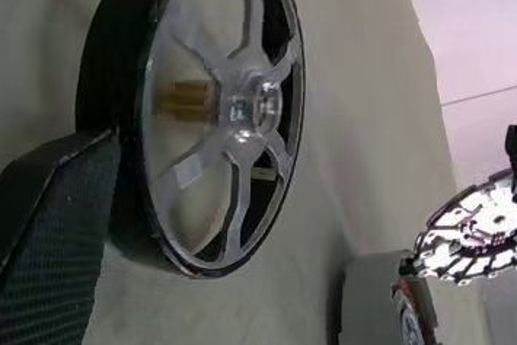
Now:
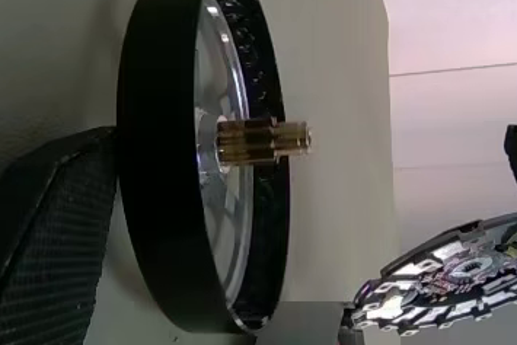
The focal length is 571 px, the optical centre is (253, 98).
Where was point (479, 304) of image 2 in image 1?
[516, 254]
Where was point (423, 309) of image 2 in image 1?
[470, 260]
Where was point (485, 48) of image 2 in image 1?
out of view
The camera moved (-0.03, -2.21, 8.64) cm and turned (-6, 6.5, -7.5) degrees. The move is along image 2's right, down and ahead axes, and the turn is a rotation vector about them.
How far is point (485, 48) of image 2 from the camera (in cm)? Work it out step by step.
Match in image 1: out of view, so can't triangulate
Depth ≈ 85.3 cm
